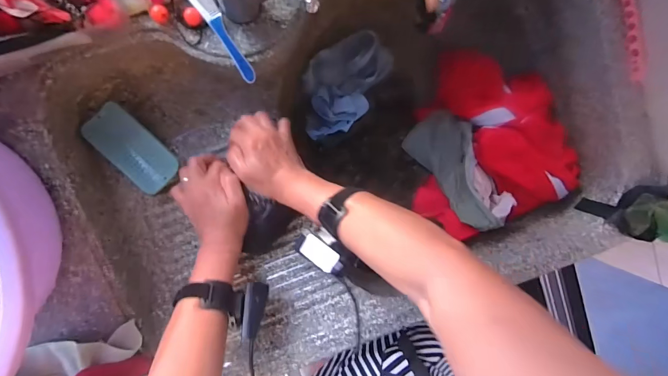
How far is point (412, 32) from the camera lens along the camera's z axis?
0.631m

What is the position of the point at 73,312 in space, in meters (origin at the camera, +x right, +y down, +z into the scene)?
(-0.356, 0.170, 0.480)

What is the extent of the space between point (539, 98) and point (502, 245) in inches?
10.55

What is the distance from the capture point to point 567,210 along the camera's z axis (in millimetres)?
620

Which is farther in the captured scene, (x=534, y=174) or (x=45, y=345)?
(x=534, y=174)

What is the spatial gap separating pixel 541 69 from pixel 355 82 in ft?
1.093

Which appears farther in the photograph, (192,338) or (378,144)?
(378,144)

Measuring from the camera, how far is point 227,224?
0.451m

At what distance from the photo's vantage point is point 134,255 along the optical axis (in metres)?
0.529

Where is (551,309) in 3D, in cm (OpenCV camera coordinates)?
(95.7, 53.1, 154.5)

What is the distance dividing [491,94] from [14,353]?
732mm

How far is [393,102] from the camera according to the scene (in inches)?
25.23

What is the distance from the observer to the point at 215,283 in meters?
0.425

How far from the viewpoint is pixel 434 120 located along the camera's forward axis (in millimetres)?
633

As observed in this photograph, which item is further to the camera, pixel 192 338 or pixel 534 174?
pixel 534 174

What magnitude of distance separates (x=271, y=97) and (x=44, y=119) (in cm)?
29.6

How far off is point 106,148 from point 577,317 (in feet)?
6.197

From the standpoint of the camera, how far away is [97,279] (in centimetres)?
47.9

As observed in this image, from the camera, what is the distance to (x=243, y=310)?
435mm

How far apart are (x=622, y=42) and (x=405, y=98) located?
1.046 ft

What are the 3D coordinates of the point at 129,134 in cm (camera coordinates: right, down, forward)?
(-29.8, -7.9, 51.2)

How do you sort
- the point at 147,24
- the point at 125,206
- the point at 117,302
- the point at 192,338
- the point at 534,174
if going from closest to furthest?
the point at 192,338, the point at 147,24, the point at 117,302, the point at 125,206, the point at 534,174

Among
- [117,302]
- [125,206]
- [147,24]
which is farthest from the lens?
[125,206]
